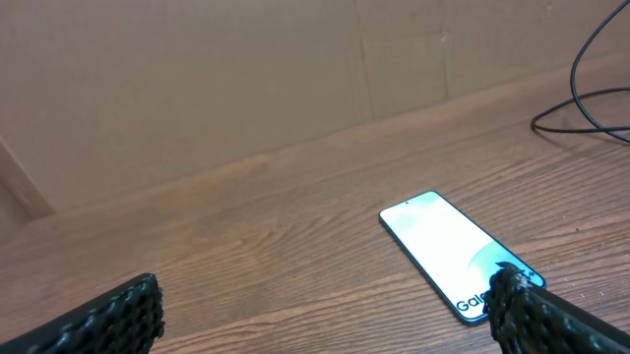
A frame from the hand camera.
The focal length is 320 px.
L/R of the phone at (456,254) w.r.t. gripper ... Right
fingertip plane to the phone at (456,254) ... 16 cm
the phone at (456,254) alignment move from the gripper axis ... Right 13 cm; down 12 cm
